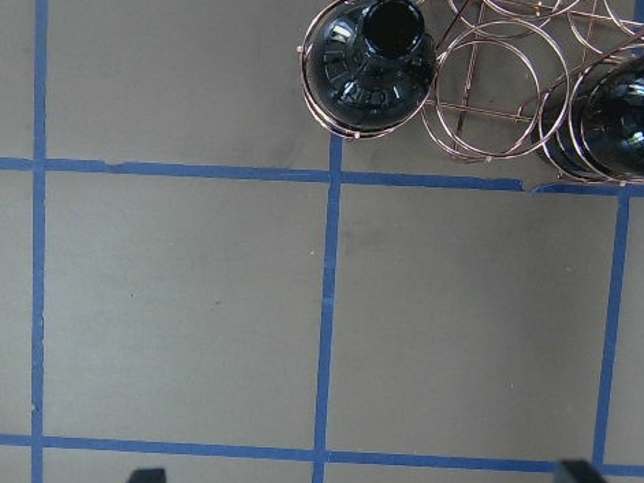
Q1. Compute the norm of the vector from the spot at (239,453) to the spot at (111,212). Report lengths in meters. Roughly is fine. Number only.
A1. 0.23

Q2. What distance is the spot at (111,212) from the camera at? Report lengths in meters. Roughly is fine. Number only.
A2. 0.52

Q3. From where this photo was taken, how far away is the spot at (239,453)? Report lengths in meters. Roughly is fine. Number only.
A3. 0.54

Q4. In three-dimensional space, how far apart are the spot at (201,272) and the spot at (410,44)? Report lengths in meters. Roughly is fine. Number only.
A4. 0.32

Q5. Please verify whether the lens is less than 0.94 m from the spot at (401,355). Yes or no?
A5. yes

